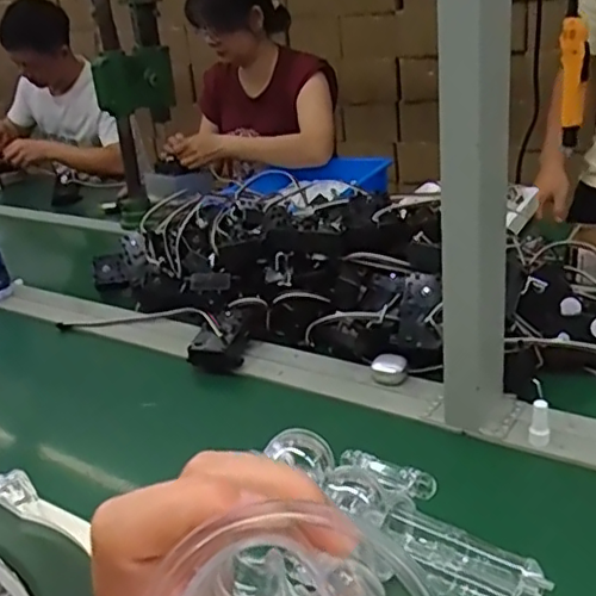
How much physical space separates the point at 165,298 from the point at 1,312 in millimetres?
343

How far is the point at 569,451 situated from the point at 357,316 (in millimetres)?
321

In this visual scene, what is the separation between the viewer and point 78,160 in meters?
2.07

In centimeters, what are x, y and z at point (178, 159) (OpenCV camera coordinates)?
(-27.1, -31.4, 155.6)

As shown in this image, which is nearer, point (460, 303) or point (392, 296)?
point (460, 303)

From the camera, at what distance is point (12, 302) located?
1251mm

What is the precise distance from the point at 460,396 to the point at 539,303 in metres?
0.22

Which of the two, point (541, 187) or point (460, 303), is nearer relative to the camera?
point (460, 303)

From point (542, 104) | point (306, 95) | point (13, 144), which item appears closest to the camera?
point (542, 104)

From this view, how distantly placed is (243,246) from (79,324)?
297 mm

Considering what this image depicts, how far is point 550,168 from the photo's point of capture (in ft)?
4.62

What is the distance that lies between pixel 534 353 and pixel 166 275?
60.5cm

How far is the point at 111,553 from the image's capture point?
15.7 centimetres

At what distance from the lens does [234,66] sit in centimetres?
167.7

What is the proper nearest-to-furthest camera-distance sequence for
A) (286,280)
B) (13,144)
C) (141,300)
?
(286,280)
(141,300)
(13,144)

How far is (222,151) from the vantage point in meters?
1.57

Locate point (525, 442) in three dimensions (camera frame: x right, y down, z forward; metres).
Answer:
(0.243, 0.155, 0.734)

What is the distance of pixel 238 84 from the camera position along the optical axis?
1719 mm

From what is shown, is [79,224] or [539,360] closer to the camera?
[539,360]

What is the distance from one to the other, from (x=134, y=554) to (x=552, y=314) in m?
0.81

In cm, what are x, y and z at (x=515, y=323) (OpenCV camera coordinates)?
(26.6, 3.1, 83.9)

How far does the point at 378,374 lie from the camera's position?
2.815ft

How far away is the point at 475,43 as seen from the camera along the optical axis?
596 mm
